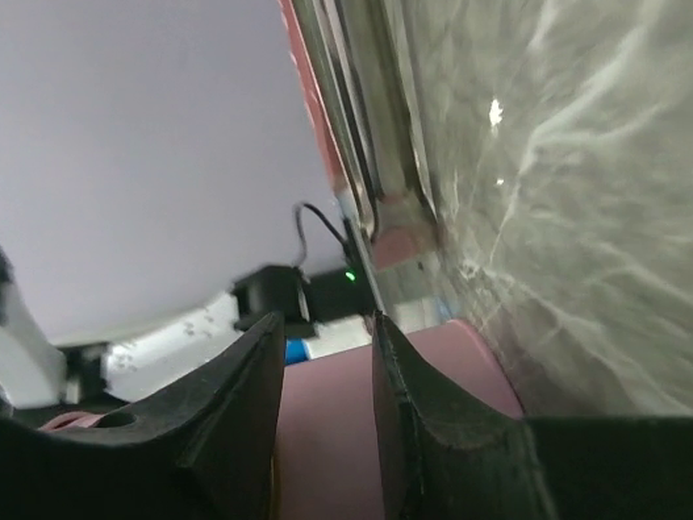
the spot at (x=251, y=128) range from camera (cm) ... 76.4
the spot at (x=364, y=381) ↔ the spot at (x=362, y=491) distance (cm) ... 3.6
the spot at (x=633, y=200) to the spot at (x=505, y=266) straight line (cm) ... 5.4
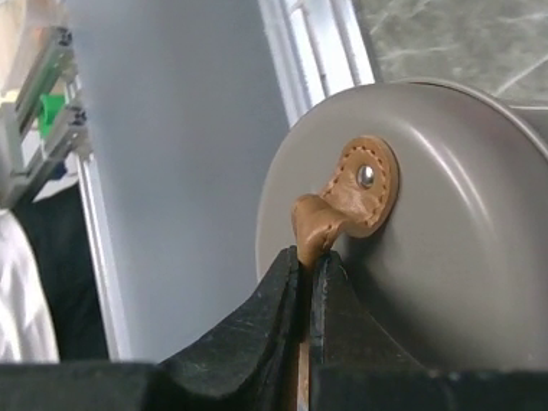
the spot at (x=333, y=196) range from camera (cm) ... 13.7
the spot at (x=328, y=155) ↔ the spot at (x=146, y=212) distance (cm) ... 53.5
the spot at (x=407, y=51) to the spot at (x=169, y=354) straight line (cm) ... 44.1
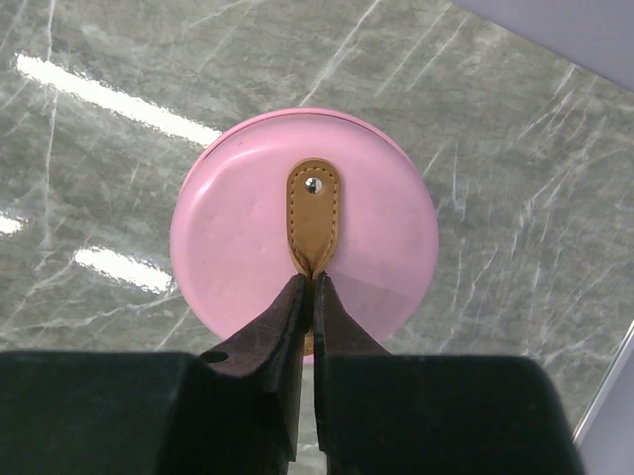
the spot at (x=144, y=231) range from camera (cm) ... 31.2
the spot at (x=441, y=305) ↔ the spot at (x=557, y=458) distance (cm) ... 32.8
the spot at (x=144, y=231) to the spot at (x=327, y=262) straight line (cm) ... 22.2
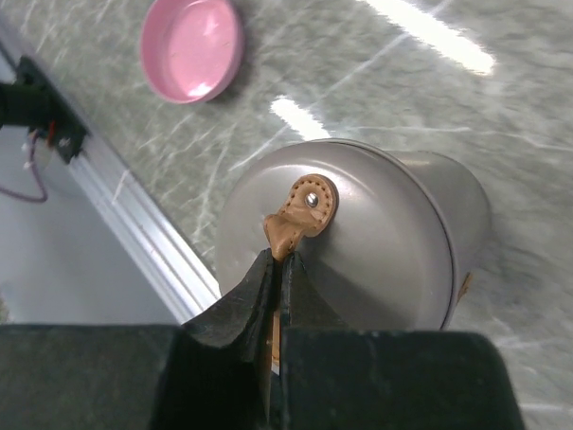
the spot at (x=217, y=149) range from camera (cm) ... 38.9
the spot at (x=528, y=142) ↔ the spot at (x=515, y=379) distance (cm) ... 16.4
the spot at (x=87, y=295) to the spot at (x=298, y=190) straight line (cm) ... 56.0
